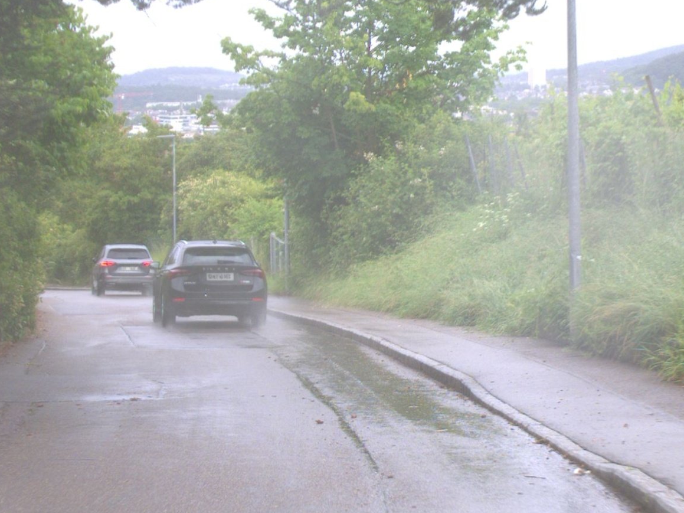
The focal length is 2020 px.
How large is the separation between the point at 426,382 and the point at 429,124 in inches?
910

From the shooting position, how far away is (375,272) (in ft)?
137

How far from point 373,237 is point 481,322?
17.1m

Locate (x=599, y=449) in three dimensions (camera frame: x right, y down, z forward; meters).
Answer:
(1.69, 1.26, 13.26)

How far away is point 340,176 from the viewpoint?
44.4 meters

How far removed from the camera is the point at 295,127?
145 feet

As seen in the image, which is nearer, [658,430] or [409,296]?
[658,430]

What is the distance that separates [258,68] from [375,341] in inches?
622

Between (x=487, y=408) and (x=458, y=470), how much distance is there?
4523 millimetres

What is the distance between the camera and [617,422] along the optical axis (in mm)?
14901

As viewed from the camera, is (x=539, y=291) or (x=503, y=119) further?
(x=503, y=119)

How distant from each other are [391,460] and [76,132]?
517 inches

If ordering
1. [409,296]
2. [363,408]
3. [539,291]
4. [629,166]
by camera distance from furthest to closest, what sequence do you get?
[409,296] > [629,166] > [539,291] > [363,408]

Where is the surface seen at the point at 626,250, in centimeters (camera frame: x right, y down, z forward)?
(362, -8, 2570)

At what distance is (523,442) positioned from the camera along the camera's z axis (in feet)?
46.4

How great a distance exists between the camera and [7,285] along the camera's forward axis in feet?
76.8

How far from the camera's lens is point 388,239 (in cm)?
4182

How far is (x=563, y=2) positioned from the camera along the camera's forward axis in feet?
61.1

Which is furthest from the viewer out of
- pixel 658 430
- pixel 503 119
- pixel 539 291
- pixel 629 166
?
pixel 503 119

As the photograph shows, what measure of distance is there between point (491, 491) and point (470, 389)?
7.80 meters

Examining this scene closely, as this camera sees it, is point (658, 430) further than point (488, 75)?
No

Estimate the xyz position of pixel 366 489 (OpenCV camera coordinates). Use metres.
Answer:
(0.14, 1.32, 11.58)

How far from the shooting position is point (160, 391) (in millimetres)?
19583
